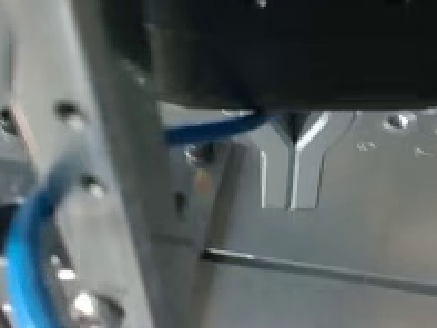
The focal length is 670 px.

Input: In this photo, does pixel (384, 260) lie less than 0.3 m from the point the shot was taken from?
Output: Yes.
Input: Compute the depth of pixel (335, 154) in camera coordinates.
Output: 0.236 m.
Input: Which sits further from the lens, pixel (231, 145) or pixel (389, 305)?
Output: Pixel (231, 145).
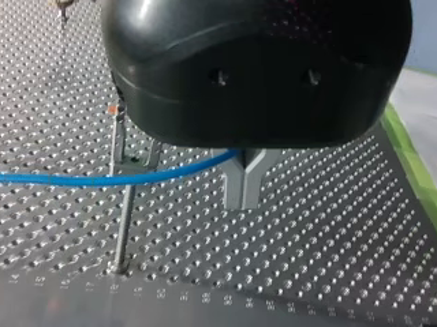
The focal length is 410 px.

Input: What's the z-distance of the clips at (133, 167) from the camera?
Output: 0.288 m.
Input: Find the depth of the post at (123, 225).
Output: 0.331 m.
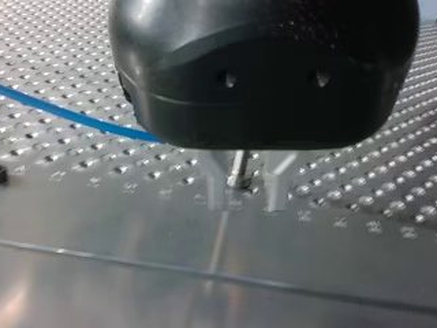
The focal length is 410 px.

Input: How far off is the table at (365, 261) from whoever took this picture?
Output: 0.212 m.
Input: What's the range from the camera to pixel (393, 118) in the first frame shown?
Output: 0.247 m.
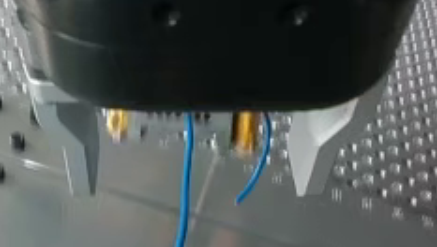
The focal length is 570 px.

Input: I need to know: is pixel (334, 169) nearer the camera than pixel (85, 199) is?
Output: No.
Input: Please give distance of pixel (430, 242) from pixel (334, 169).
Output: 0.075 m.
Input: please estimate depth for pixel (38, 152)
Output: 0.350 m.
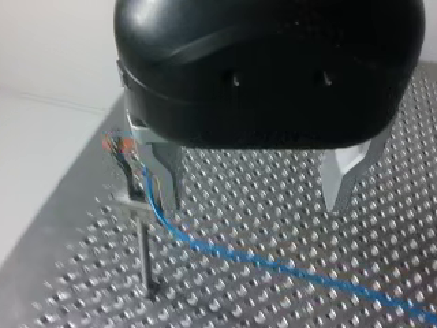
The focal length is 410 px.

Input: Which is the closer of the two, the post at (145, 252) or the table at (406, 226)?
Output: The post.
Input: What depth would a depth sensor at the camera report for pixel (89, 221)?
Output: 0.413 m.
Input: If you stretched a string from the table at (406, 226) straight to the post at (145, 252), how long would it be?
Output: 0.283 m.
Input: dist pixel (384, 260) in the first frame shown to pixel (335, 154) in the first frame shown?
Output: 0.046 m.
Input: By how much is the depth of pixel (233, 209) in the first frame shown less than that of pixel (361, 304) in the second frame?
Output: 0.180 m.
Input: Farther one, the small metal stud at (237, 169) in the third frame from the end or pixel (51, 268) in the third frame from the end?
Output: The small metal stud at (237, 169) in the third frame from the end.
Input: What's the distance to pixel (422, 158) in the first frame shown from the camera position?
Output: 0.233 m.
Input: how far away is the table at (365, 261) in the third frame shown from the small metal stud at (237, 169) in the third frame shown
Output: 0.086 m.
